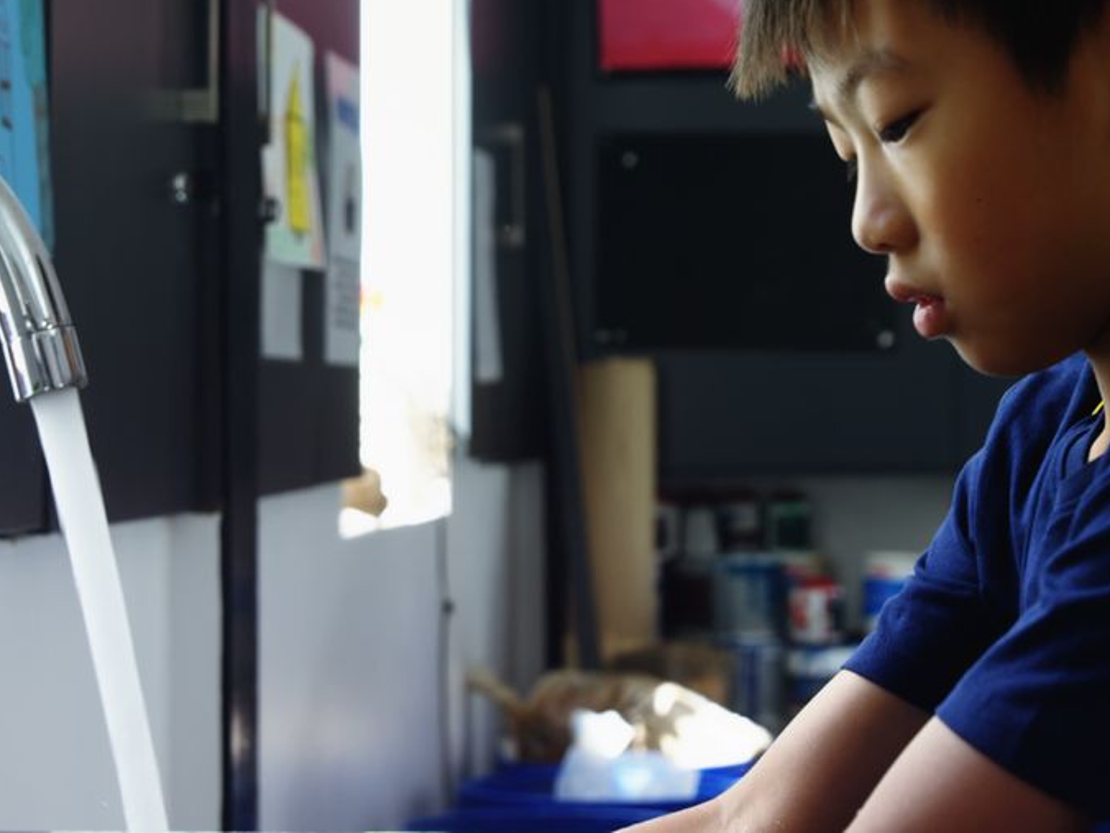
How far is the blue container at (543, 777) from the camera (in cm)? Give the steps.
Opposite edges: (464, 786), (733, 782)
Actual span: about 36.0 cm
Span in pixels = sqrt((733 - 464)^2 + (786 - 782)^2) = 269 px
Focal length: about 2050 px
Distance = focal length * actual span / span in pixels = 2050 * 36.0 / 269 = 274.3 cm
